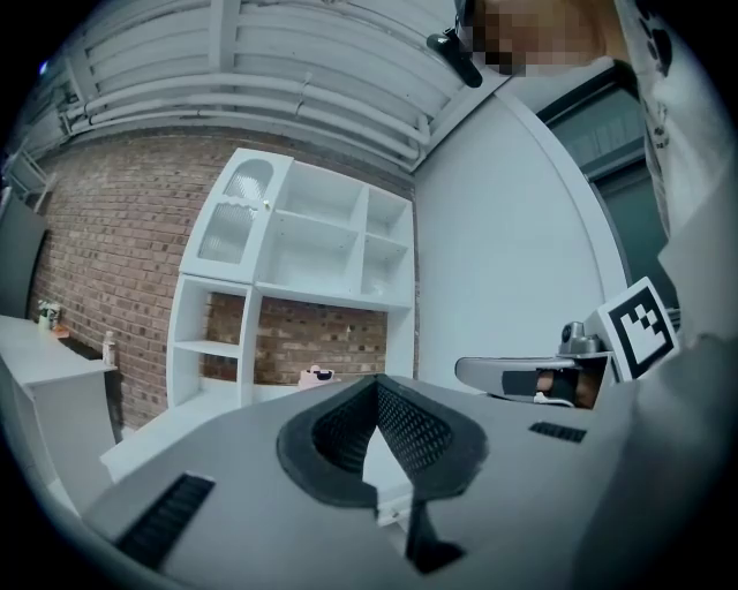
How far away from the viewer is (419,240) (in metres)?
1.359

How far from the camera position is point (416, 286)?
127.6 centimetres

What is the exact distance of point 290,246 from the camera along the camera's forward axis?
0.846m

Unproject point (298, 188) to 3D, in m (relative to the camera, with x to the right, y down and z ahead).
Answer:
(-0.417, -0.584, 0.851)

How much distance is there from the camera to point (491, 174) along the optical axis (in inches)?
31.18

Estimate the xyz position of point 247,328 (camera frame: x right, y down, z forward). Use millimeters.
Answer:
(-438, 129, 528)

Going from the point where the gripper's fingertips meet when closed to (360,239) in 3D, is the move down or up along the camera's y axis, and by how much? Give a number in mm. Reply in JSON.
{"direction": "up", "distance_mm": 294}

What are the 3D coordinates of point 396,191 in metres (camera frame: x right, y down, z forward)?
(0.205, -0.876, 1.391)

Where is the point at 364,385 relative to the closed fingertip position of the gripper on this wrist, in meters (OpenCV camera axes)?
(-0.012, 0.002, -0.015)

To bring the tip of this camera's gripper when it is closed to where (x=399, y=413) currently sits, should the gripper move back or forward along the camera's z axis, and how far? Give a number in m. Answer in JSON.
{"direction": "back", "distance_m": 0.032}

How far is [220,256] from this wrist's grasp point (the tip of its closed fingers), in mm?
697

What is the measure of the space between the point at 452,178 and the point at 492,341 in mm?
1134

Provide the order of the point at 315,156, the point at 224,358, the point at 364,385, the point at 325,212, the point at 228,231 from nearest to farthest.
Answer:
the point at 364,385
the point at 228,231
the point at 224,358
the point at 325,212
the point at 315,156

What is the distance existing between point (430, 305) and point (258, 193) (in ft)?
3.765

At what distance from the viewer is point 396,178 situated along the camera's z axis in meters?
1.437

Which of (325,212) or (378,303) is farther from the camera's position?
(325,212)

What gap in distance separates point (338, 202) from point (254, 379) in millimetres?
1076

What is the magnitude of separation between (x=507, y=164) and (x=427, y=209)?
2.279 feet

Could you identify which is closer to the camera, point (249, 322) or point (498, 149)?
point (249, 322)

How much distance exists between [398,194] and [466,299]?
106.3cm

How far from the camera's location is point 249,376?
581 millimetres

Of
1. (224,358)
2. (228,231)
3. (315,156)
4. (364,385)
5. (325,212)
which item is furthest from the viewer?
(315,156)

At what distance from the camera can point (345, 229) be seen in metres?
0.753

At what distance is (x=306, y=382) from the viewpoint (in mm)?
383

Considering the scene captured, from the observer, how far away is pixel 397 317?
920mm

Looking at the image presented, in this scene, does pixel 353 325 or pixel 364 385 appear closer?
pixel 364 385

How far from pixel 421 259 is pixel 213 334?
1392mm
